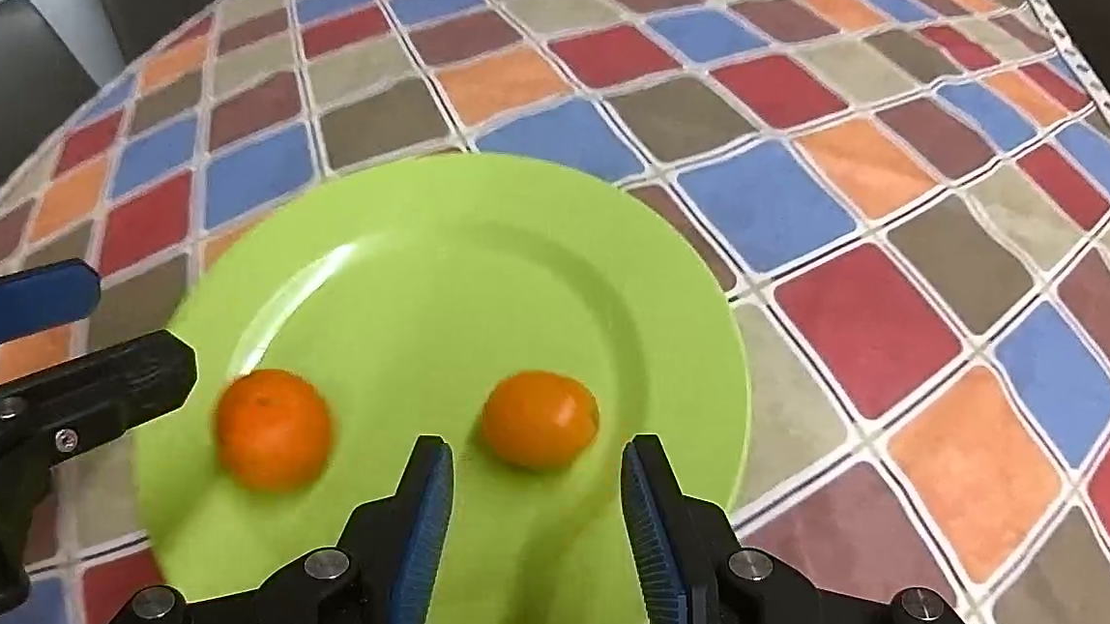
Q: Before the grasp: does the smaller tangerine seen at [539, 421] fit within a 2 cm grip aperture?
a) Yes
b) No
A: b) No
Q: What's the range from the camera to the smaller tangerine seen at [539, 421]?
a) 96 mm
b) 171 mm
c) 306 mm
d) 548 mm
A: b) 171 mm
